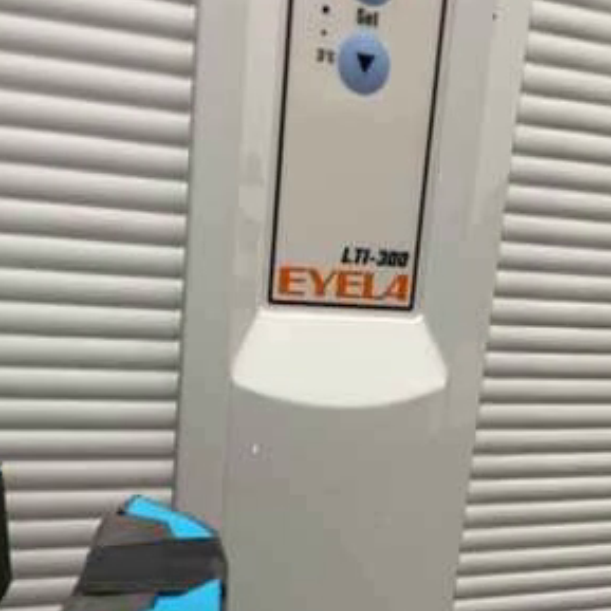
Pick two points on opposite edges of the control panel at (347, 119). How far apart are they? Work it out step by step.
True size ≈ 3.8 cm
Edge pixels: (282, 115), (432, 126)
Apparent size = √((432 - 282)² + (126 - 115)²) = 150 px
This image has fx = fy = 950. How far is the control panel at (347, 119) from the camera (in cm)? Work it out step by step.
Depth = focal length × true size / apparent size = 950 × 3.8 / 150 = 24.1 cm
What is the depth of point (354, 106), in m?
0.226
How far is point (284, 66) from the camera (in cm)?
21.8
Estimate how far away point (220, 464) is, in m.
0.234
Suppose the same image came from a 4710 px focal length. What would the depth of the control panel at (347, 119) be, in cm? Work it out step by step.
Depth = focal length × true size / apparent size = 4710 × 3.8 / 150 = 119.3 cm
